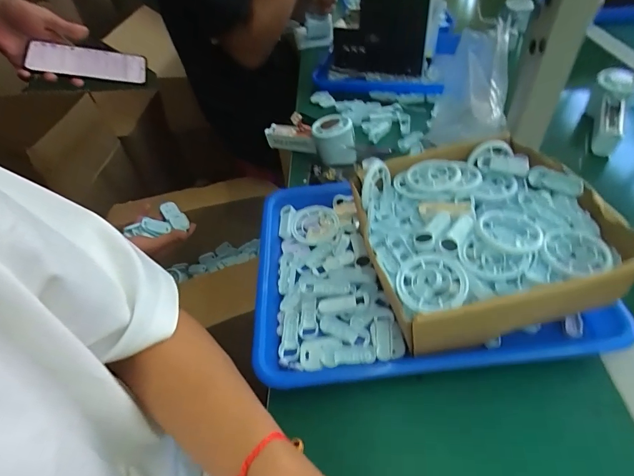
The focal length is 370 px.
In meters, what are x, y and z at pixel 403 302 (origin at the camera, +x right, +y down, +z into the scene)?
(0.073, 0.054, 0.305)

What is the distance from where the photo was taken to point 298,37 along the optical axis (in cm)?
90.5

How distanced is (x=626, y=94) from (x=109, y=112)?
53.17 inches

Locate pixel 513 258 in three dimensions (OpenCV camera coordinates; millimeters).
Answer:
(166, 17, 305)

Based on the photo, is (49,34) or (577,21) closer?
(577,21)

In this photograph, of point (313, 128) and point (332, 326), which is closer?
point (332, 326)

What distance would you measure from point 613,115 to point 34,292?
0.69 meters

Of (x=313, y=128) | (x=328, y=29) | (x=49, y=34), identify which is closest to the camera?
(x=313, y=128)

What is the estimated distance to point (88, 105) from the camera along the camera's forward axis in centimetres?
118.8

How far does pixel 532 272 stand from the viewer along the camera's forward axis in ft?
0.99

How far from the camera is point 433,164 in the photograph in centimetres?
40.5

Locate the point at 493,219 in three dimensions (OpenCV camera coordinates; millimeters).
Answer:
(166, -17, 340)

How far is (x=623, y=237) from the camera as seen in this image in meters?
0.29

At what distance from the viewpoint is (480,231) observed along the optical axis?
13.07 inches

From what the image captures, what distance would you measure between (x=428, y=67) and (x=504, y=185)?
40.7cm

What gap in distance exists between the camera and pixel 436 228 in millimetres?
339

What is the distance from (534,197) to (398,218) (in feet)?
0.45

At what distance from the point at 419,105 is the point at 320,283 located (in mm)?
404

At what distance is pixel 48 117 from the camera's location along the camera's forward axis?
1178 mm

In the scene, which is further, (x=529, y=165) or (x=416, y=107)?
(x=416, y=107)

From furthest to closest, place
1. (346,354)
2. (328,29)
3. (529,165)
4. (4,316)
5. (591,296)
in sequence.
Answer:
(328,29) → (529,165) → (346,354) → (591,296) → (4,316)

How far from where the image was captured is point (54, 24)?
22.64 inches

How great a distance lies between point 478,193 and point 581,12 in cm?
20.8
